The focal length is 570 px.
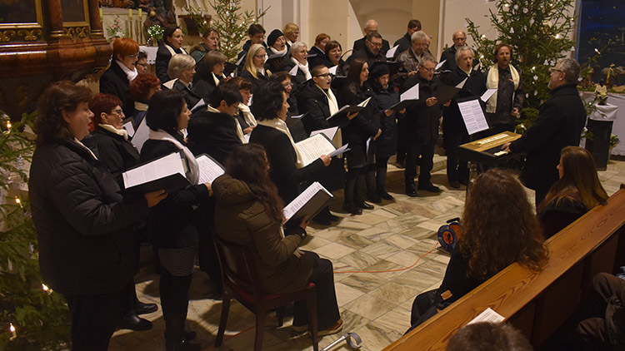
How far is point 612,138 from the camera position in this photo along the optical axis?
923cm

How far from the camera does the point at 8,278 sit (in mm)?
3139

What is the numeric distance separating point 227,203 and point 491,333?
1.84 meters

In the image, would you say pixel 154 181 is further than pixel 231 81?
No

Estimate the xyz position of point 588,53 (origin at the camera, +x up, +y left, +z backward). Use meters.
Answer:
(2.41, -5.45, -11.27)

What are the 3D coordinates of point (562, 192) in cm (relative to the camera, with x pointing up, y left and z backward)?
(-12, -176, -403)

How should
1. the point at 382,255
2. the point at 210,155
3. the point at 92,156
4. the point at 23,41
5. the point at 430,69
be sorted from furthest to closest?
the point at 430,69, the point at 382,255, the point at 210,155, the point at 23,41, the point at 92,156

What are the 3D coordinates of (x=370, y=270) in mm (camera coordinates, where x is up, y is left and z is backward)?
(-855, -519, -5117)

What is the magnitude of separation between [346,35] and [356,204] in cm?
711

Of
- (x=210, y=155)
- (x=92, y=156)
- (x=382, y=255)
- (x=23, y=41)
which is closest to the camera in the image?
(x=92, y=156)

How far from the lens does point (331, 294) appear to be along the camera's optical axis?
12.9ft

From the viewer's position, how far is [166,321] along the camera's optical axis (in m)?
3.61

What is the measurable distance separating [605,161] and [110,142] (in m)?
7.76

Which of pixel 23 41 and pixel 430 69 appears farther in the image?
pixel 430 69

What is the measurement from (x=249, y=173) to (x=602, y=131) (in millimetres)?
7279

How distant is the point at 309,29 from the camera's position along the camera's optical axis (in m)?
13.1

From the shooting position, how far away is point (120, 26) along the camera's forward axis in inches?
369

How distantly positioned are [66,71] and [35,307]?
1.57 meters

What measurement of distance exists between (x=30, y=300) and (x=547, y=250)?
2.90 metres

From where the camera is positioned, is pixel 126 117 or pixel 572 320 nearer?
pixel 572 320

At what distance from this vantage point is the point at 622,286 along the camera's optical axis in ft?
9.37

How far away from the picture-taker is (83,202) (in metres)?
2.68

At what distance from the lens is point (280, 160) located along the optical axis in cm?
452
